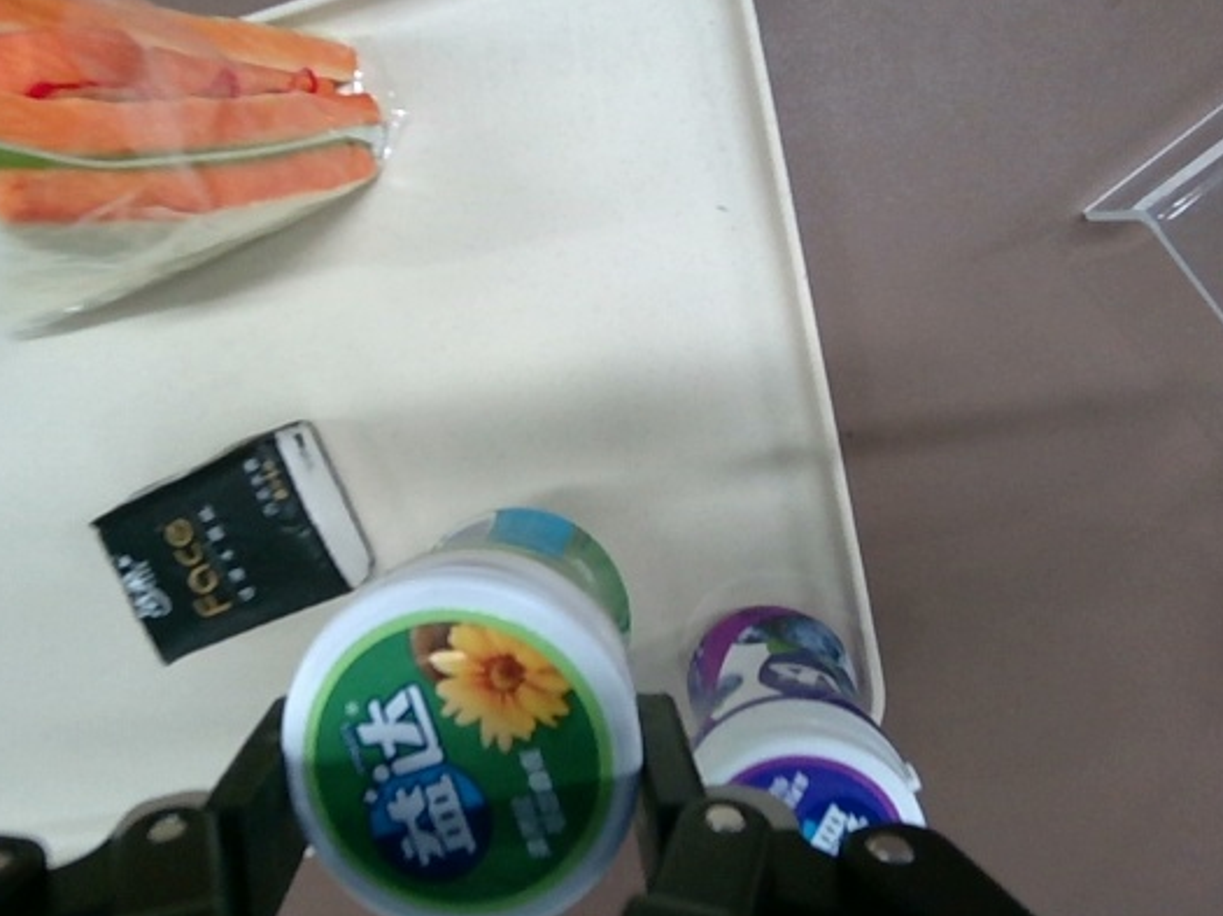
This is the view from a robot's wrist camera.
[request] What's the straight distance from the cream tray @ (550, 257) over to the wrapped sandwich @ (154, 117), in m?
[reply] ~0.114 m.
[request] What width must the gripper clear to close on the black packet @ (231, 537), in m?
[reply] ~0.050 m.
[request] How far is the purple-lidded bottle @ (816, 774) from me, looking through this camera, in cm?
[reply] ~19.8 cm.
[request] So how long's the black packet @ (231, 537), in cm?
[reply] ~7.4 cm.
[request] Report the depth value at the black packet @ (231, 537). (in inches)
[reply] ~10.6 in.
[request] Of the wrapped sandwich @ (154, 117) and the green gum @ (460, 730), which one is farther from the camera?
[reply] The wrapped sandwich.
